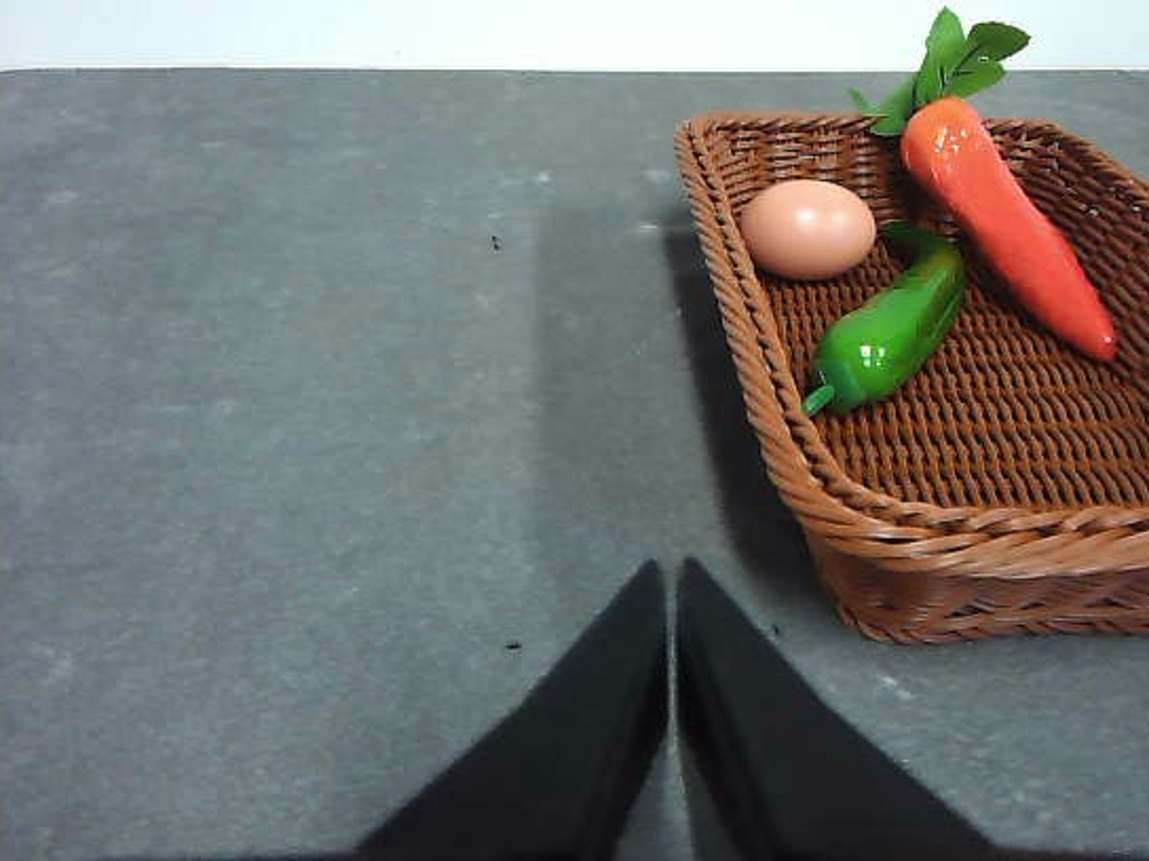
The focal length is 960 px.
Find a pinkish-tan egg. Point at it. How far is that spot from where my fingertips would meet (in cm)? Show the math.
Where the fingertips would meet: at (680, 586), depth ~ 12.3 cm
Pinkish-tan egg: at (805, 228), depth ~ 40.4 cm
Forward = object depth - fingertip depth = 40.4 - 12.3 = 28.1 cm
Right of the fingertips ~ 5.5 cm
Down from the fingertips ~ -8.3 cm
Straight-line distance = sqrt(forward**2 + right**2 + down**2) = sqrt(28.1**2 + 5.5**2 + (-8.3)**2) = 29.8 cm
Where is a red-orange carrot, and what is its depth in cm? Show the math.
Pixel: (1006, 228)
Edges: (922, 111), (1092, 356)
Size in the image = sqrt((1092 - 922)**2 + (356 - 111)**2) = 298 px
True size ~ 13.2 cm
Depth = focal length * true size / size in the image = 960 * 13.2 / 298 = 42.5 cm
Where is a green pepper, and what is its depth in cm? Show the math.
Pixel: (890, 326)
Edges: (852, 311), (929, 355)
Size in the image = sqrt((929 - 852)**2 + (355 - 311)**2) = 89 px
True size ~ 3.3 cm
Depth = focal length * true size / size in the image = 960 * 3.3 / 89 = 35.6 cm
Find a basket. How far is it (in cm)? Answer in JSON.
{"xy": [995, 524], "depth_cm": 21.6}
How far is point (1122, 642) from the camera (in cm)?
27.7
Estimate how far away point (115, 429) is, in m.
0.33
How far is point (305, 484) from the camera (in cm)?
31.1
